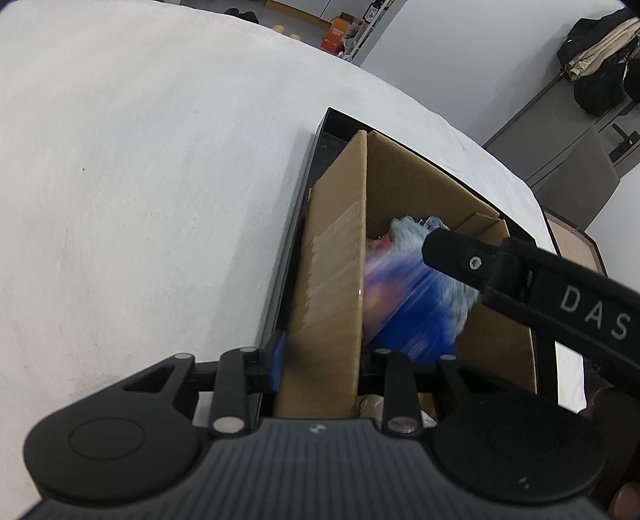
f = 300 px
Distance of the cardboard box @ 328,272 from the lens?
~0.146m
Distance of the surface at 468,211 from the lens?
~0.220m
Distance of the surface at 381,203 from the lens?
~0.225m
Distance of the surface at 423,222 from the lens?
~0.230m
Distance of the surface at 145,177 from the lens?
~0.202m
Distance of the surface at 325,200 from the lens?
~0.186m
